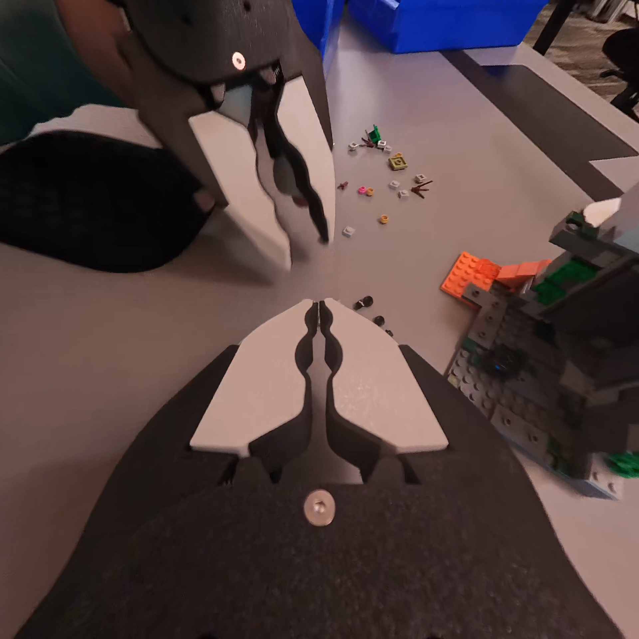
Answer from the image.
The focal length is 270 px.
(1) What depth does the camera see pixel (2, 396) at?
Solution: About 15.4 centimeters.
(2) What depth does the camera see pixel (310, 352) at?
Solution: About 10.3 centimeters.
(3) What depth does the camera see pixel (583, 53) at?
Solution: About 255.2 centimeters.
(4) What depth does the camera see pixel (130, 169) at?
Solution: About 22.5 centimeters.
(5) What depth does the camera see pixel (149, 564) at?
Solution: About 4.3 centimeters.
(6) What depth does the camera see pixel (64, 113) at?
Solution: About 18.7 centimeters.
